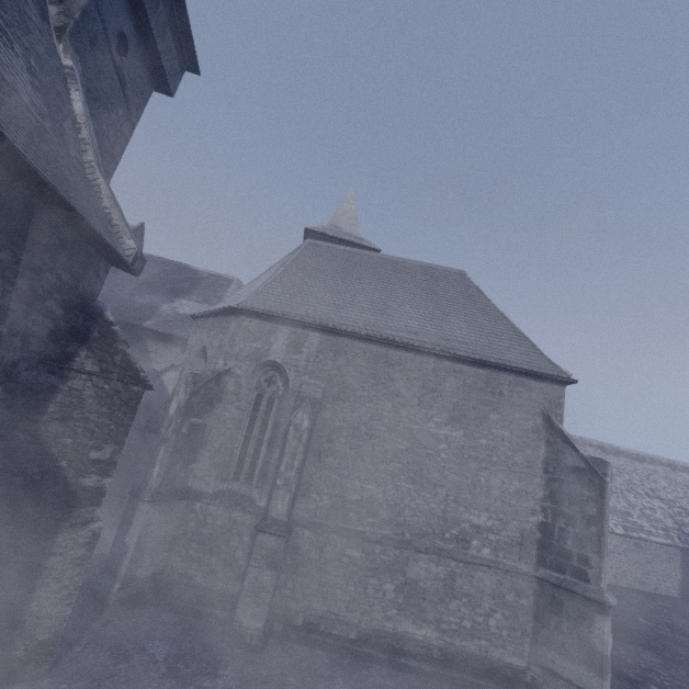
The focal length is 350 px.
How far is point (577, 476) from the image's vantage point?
354 inches

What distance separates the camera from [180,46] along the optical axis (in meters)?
11.0

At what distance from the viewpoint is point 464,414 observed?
392 inches

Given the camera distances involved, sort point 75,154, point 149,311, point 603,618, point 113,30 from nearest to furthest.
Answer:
point 75,154, point 603,618, point 113,30, point 149,311

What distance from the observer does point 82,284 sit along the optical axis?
6.24 meters

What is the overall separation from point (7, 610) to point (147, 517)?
2.88 meters

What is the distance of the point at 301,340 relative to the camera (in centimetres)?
1055

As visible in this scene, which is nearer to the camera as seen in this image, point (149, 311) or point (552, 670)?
point (552, 670)

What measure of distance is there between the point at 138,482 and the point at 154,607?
3.80 m

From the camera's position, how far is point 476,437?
32.1ft

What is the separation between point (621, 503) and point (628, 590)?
18.1 ft

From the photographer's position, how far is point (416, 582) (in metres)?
8.74

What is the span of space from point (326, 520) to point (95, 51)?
12680 mm

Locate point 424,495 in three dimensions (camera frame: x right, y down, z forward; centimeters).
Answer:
(214, 405, 941)

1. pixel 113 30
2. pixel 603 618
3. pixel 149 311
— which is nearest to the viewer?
pixel 603 618

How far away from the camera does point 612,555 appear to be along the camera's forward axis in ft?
68.4

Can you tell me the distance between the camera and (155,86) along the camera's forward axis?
10772mm

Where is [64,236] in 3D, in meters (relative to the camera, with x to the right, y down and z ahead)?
(-4.39, -1.69, 5.52)

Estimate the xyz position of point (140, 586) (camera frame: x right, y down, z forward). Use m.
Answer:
(-4.77, 5.68, 8.24)

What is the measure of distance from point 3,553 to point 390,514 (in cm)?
764

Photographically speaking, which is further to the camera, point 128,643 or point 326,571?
point 326,571

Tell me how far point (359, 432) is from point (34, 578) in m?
6.95

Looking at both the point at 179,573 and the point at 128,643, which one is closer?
the point at 128,643
